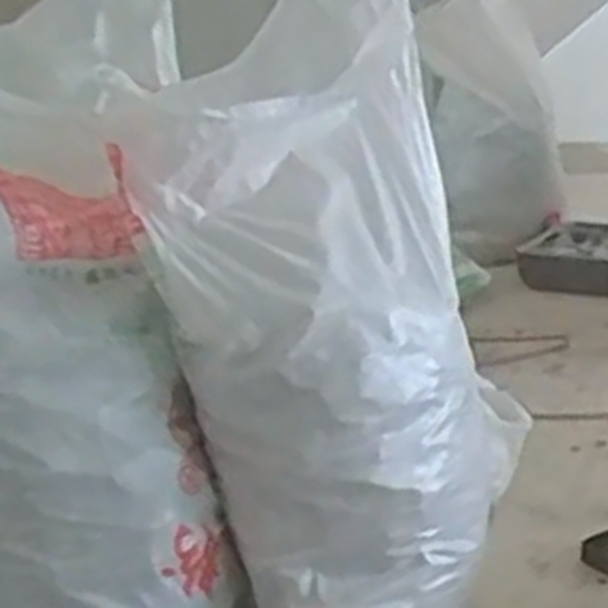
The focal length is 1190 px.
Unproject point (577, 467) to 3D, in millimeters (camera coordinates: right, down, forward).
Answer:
(389, 231, 1653)

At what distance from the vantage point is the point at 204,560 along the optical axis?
1.158 m

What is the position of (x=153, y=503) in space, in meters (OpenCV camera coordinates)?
(-0.141, 0.187, 1.120)

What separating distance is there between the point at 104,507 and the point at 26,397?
123mm

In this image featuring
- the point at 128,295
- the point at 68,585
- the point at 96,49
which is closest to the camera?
the point at 68,585

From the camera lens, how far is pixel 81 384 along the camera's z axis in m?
1.118

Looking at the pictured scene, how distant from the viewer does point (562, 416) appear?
1.817 m

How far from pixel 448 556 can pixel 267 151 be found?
43.9 cm

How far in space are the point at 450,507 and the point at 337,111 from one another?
0.406 m

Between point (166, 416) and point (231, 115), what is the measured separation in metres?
0.295

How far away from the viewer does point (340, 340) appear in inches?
43.48

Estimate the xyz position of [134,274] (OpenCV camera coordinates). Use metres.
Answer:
(-0.167, -0.028, 1.210)

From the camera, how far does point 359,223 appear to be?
121.9 cm

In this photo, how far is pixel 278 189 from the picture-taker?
1207 mm

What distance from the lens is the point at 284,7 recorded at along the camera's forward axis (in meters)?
1.268

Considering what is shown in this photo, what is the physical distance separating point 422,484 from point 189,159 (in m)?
0.374

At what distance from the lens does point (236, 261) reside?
1158 mm

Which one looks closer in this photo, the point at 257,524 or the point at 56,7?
the point at 257,524

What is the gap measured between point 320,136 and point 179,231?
181 millimetres

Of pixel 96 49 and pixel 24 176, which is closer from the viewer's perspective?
pixel 24 176

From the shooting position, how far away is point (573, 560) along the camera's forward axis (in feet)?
4.524

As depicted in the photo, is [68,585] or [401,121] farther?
[401,121]

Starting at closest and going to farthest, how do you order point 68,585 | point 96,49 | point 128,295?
point 68,585 → point 128,295 → point 96,49
